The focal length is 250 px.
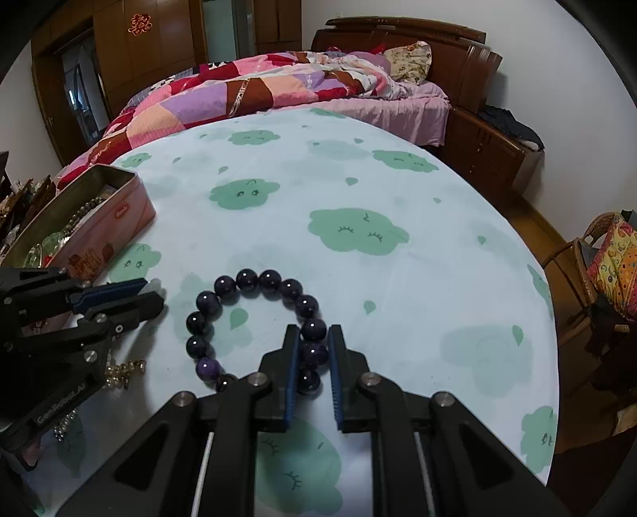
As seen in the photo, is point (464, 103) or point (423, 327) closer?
point (423, 327)

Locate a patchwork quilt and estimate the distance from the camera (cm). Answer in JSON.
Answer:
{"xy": [247, 92], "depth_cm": 70.9}

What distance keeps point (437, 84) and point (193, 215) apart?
1.675m

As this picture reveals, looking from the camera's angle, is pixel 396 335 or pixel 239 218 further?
pixel 239 218

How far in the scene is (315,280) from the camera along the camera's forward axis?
14.6 centimetres

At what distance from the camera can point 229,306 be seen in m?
0.137

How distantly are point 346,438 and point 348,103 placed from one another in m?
1.108

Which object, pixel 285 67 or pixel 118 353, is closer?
pixel 118 353

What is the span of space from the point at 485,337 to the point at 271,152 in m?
0.256

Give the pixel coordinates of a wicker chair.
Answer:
[585, 277]

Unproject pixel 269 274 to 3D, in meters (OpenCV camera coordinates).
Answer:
(-0.024, 0.002, 0.140)

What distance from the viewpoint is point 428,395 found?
10.0cm

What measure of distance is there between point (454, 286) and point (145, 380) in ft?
0.642

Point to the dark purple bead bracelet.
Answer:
(223,290)

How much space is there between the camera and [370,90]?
0.896m

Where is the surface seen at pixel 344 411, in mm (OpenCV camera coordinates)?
(10, 44, 68)

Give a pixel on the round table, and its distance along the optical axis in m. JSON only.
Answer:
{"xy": [398, 191], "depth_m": 0.191}

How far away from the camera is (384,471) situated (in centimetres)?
4.1

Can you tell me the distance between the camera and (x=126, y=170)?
171 millimetres

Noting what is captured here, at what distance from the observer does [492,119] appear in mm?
870

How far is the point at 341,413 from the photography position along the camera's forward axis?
6.8cm
